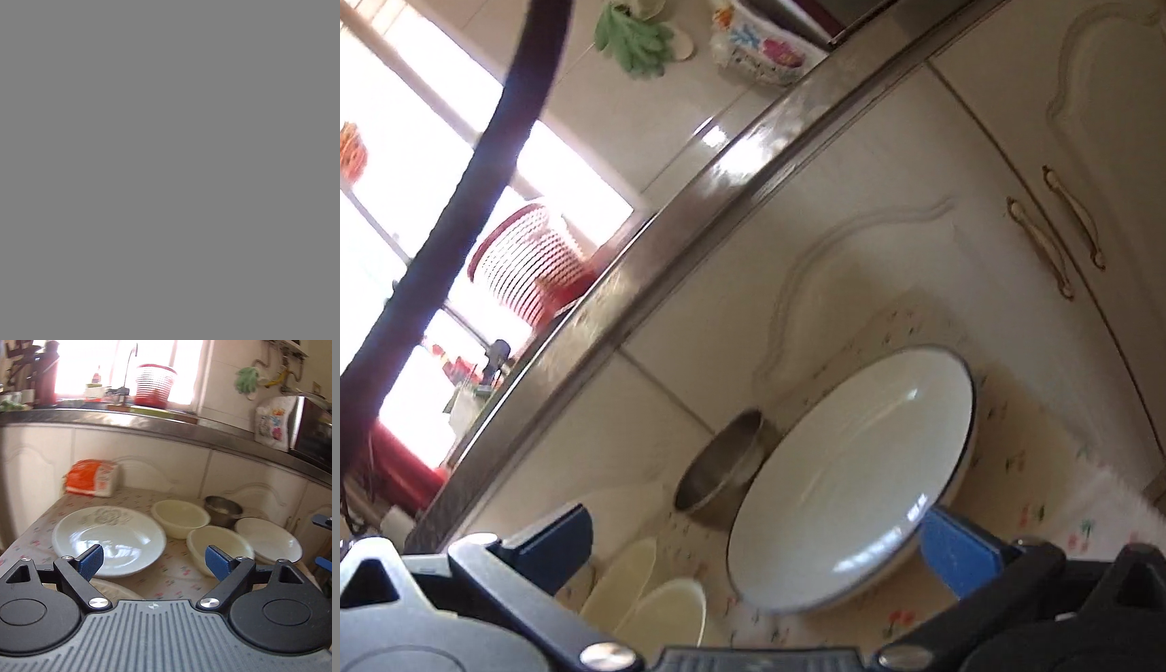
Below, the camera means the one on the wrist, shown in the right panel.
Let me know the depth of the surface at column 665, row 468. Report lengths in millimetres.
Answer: 458 mm.
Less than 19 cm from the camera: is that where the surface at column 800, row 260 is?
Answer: No.
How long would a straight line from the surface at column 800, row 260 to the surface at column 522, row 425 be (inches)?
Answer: 11.3 in.
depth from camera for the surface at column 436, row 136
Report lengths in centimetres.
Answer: 94.1 cm.
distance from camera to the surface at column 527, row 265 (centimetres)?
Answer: 82.9 cm.
